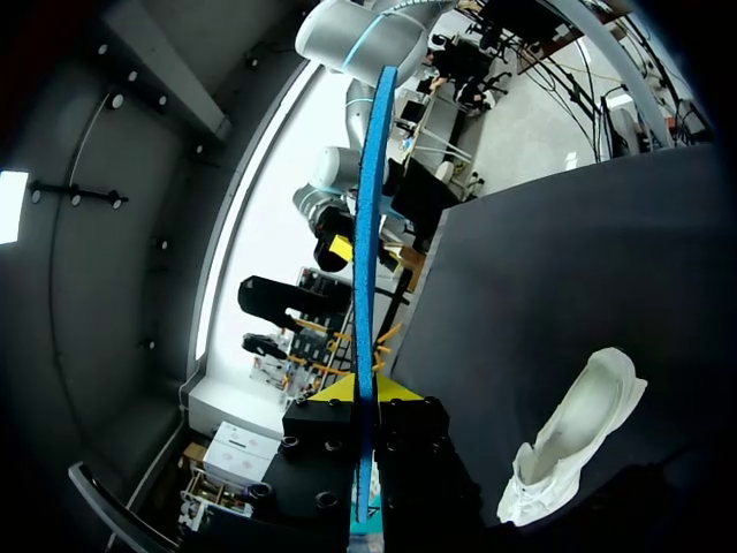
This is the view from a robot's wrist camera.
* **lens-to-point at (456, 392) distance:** 51 cm
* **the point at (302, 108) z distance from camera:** 284 cm
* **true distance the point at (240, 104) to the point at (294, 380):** 404 cm
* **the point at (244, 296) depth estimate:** 206 cm
